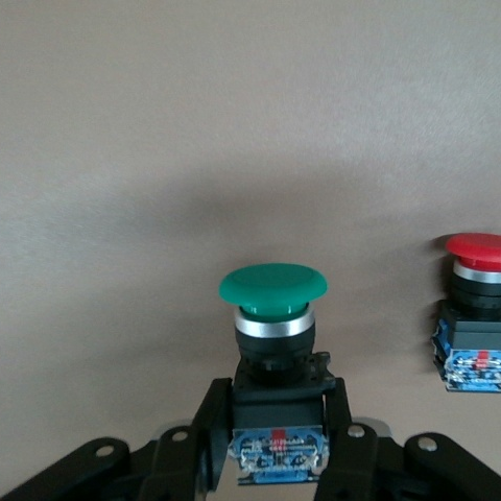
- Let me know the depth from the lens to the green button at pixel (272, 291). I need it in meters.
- 0.138 m
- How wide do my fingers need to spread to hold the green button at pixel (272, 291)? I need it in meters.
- 0.037 m
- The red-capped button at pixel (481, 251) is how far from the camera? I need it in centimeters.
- 19.0 cm
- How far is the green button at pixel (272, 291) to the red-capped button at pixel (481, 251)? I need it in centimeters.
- 10.9 cm
